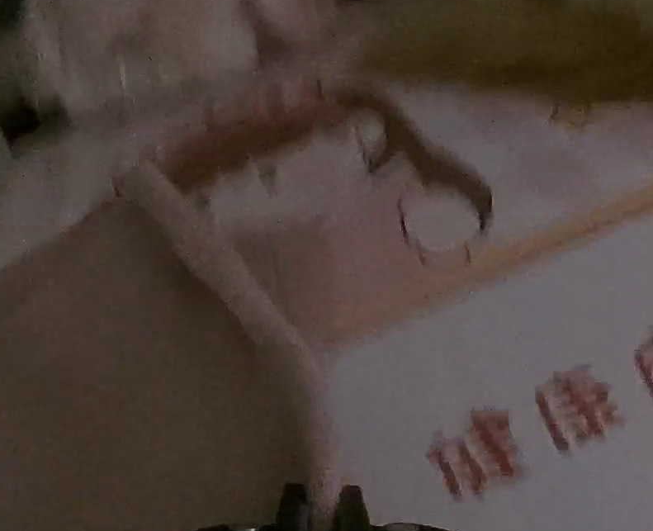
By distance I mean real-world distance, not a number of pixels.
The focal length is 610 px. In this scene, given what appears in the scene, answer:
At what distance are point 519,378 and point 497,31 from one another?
0.684 feet

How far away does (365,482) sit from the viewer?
0.180m

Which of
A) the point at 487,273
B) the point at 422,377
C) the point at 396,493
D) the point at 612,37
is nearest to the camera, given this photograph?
the point at 396,493

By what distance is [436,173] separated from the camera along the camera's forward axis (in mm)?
279

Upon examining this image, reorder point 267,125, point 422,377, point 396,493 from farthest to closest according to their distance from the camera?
point 267,125
point 422,377
point 396,493

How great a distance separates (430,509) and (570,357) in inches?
2.72

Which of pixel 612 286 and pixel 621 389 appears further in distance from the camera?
pixel 612 286

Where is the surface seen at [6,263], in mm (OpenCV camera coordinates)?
(-195, -7, 342)

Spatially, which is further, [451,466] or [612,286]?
[612,286]

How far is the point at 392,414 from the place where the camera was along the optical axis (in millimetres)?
195

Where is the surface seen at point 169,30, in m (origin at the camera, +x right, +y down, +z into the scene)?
(-0.101, -0.158, 0.378)

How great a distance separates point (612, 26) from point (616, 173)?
0.086 metres

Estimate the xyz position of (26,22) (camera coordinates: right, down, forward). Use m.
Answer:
(-0.224, -0.193, 0.406)

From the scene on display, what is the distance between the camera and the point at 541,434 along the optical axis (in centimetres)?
17.5

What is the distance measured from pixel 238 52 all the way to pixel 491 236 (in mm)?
233

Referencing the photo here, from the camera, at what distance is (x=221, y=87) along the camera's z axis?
39.9cm

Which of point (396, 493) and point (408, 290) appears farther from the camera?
point (408, 290)

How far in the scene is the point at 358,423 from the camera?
19.5cm

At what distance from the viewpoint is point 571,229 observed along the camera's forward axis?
0.232m

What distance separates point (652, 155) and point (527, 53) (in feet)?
0.289

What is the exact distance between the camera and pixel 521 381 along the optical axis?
0.625 feet

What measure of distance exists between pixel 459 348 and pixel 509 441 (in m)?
0.040

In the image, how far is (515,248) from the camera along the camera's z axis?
233mm
